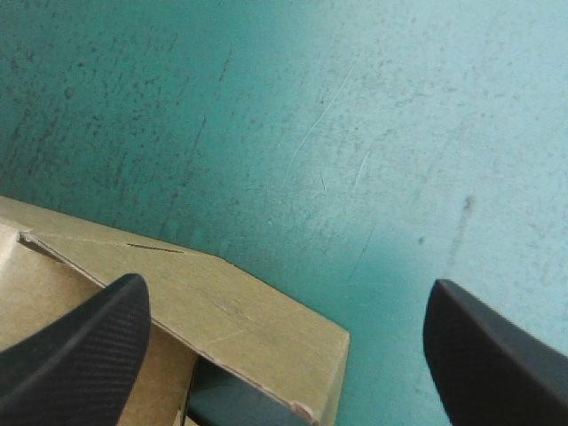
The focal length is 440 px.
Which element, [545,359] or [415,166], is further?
[415,166]

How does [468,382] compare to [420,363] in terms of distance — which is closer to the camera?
[468,382]

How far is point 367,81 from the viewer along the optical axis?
30.9 centimetres

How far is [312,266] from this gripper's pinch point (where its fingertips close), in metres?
0.181

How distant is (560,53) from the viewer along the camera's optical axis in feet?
0.942

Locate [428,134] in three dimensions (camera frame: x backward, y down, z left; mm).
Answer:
(-297, -39, -98)

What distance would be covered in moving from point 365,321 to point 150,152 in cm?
19.9

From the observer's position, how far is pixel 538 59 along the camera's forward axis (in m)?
0.290

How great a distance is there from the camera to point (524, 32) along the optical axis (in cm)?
29.3

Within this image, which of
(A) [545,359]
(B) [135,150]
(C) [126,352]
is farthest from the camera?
(B) [135,150]

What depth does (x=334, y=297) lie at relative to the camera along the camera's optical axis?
0.297 metres

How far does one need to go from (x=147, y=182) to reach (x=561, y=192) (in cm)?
28.2

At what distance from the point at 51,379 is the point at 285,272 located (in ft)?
0.773

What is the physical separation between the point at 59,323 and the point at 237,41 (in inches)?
10.99

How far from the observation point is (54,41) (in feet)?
1.188

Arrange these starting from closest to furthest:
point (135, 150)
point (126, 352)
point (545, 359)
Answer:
point (545, 359) < point (126, 352) < point (135, 150)

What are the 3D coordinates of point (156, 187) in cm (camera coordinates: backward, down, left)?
(-33.0, -0.4, 9.5)

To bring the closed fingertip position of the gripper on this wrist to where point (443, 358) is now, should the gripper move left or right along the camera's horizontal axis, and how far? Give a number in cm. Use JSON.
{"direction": "right", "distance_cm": 3.8}

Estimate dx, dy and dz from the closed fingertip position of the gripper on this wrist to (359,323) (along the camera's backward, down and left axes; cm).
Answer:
(-17.0, 5.5, -5.0)

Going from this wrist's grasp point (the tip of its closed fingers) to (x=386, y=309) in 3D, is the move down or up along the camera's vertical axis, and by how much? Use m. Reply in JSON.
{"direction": "down", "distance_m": 0.045}

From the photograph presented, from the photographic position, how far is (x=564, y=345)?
0.268 m

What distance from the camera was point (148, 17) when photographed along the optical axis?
13.71 inches

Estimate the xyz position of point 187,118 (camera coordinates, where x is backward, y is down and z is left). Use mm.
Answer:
(-332, -56, 72)

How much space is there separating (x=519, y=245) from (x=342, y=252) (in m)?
0.111

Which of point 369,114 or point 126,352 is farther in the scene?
point 369,114

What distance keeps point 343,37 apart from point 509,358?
0.897ft

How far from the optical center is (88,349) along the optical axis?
88 millimetres
